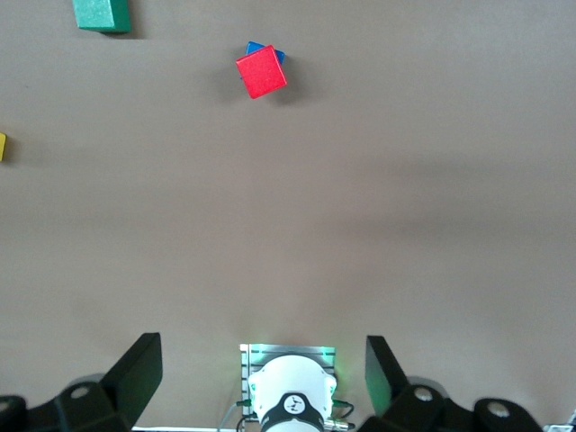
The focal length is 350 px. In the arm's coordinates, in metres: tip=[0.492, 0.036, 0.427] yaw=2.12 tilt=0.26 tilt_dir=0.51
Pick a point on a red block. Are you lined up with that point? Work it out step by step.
Red block: pixel (261, 71)
Where the gripper would land: (283, 157)
Gap right in the picture ≈ -0.023 m
Gap up in the picture ≈ 0.127 m
Picture right, in the arm's axes = (cos(yaw), sin(yaw)) = (cos(2.12), sin(2.12)) = (-0.522, 0.853)
Picture up, in the arm's axes = (-sin(yaw), cos(yaw)) = (-0.853, -0.522)
Move = gap right × picture right + gap up × picture up = -0.023 × (-0.522, 0.853) + 0.127 × (-0.853, -0.522) = (-0.096, -0.086) m
Target = tip + move = (0.492, 0.036) + (-0.096, -0.086) = (0.396, -0.050) m
Distance to move = √((-0.096)² + (-0.086)²) = 0.129 m
Lined up (within 0.02 m)? 0.129 ≥ 0.02, so no
